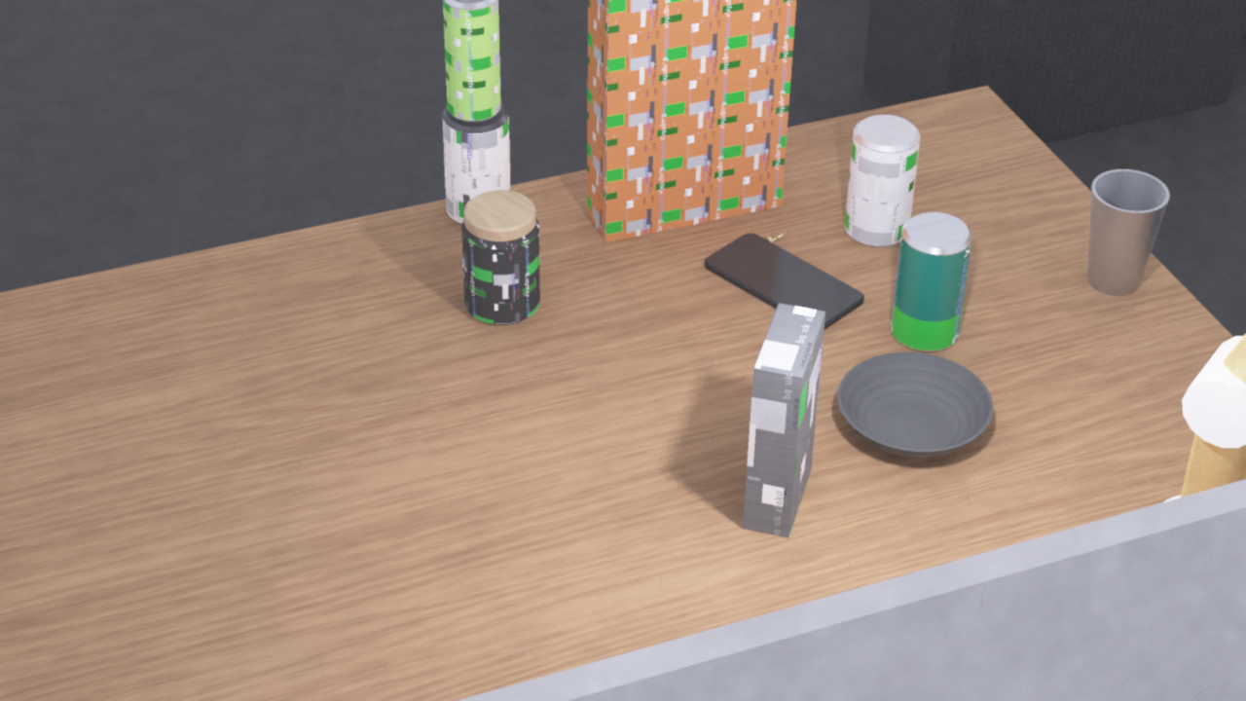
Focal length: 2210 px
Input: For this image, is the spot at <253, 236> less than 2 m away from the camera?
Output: no
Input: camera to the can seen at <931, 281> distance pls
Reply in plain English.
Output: The can seen at <931, 281> is at a depth of 2.05 m.
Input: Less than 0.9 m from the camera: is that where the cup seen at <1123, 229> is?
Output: no
